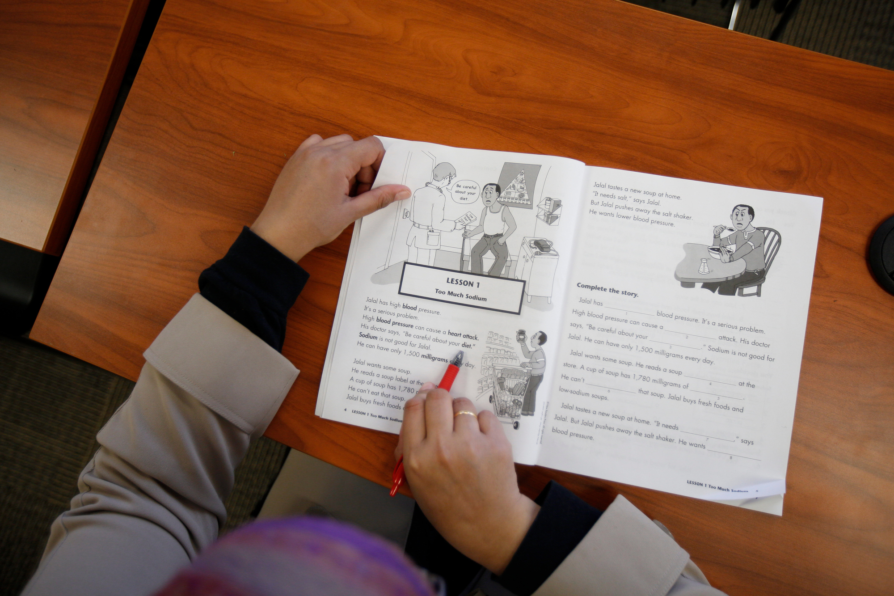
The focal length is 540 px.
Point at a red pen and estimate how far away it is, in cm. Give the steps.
Pixel: (441, 386)
Edge pixels: (388, 493), (461, 350)
Apparent size = √((461 - 388)² + (493 - 350)²) = 161 px
Physical size ≈ 14.1 cm
Distance = focal length · physical size / apparent size = 540 · 14.1 / 161 = 47.3 cm
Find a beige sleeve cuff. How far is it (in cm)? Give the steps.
Pixel: (223, 365)
Edge pixels: (168, 324), (279, 404)
Apparent size = √((279 - 168)² + (404 - 324)²) = 137 px
Physical size ≈ 12.1 cm
Distance = focal length · physical size / apparent size = 540 · 12.1 / 137 = 47.7 cm
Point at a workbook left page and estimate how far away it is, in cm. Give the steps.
Pixel: (456, 287)
Edge pixels: (383, 429), (520, 156)
Apparent size = √((520 - 383)² + (429 - 156)²) = 305 px
Physical size ≈ 28.0 cm
Distance = focal length · physical size / apparent size = 540 · 28.0 / 305 = 49.6 cm
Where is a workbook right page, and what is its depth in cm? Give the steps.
Pixel: (683, 336)
Edge pixels: (659, 489), (707, 183)
Apparent size = √((707 - 659)² + (489 - 183)²) = 310 px
Physical size ≈ 27.2 cm
Distance = focal length · physical size / apparent size = 540 · 27.2 / 310 = 47.4 cm
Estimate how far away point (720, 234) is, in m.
0.478
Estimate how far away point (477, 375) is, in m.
0.478
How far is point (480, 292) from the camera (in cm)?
48.8
